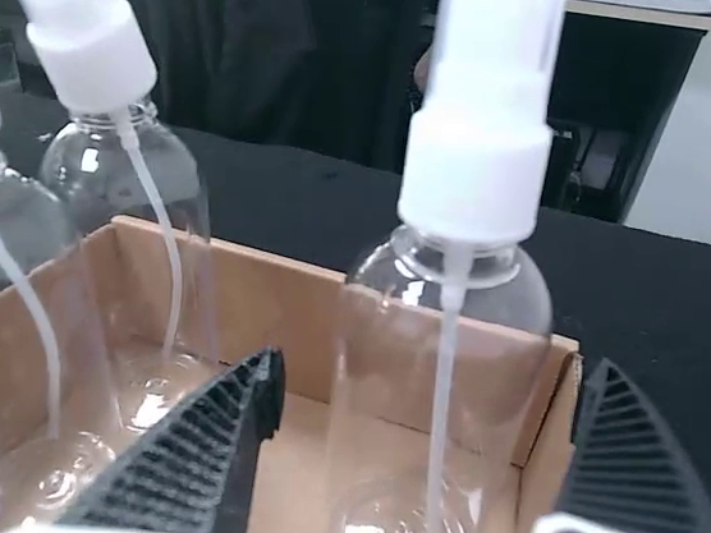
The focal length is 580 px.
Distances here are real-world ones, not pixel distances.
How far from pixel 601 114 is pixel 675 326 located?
1.399m

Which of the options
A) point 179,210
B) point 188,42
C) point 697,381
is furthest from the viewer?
point 188,42

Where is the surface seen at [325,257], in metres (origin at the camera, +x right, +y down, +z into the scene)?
(-0.013, -0.004, 0.259)

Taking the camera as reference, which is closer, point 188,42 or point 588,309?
point 588,309

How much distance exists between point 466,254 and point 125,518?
0.214 ft

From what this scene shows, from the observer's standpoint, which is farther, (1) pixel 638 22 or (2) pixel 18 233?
(1) pixel 638 22

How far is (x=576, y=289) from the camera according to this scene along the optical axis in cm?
25.7

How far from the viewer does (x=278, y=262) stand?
16.8 centimetres

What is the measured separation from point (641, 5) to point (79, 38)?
148.9cm

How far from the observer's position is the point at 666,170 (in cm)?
153.1

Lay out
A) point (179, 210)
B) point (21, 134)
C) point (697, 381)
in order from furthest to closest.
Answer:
point (21, 134)
point (697, 381)
point (179, 210)

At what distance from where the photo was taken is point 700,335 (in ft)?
0.785

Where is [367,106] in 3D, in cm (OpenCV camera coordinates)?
(1.2, -16.1, 58.2)

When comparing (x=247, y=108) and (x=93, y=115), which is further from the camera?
(x=247, y=108)

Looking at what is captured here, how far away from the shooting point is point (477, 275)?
0.332 ft

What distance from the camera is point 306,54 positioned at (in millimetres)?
538

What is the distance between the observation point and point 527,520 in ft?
0.499

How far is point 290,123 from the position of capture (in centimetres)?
57.8

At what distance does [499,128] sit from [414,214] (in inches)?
0.76

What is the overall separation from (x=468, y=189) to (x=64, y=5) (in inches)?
3.38

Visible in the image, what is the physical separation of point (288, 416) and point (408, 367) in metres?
0.085

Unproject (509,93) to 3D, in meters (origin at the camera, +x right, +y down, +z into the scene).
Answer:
(0.023, -0.025, 0.086)

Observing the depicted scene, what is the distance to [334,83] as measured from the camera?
0.562m
